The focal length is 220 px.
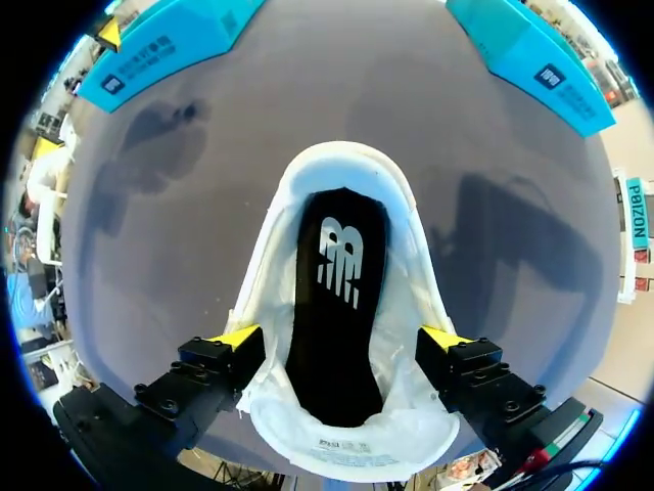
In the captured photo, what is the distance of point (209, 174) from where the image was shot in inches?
7.21

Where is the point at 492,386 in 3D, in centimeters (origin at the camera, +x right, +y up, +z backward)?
(5.0, -4.5, -4.8)

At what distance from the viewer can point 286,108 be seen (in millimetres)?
184

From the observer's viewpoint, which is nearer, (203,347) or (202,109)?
(203,347)

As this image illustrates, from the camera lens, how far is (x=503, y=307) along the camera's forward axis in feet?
0.625

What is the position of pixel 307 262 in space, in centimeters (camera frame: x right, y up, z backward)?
(-2.2, -0.7, -13.9)

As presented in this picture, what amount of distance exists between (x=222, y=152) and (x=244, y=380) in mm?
209

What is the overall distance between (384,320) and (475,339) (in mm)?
142

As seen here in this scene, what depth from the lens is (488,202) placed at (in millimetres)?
189

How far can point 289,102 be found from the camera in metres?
0.184

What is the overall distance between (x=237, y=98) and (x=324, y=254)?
21.6cm

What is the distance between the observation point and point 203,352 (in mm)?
62

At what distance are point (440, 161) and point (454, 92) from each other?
116 millimetres

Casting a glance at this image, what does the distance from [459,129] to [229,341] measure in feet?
0.908

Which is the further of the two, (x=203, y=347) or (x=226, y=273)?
(x=226, y=273)

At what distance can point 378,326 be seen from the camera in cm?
13.8

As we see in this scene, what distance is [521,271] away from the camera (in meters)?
0.191

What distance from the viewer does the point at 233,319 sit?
9.8 centimetres

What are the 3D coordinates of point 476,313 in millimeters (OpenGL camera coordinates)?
(144, -66, -190)

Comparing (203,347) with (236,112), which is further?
(236,112)

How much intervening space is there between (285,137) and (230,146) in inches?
2.40
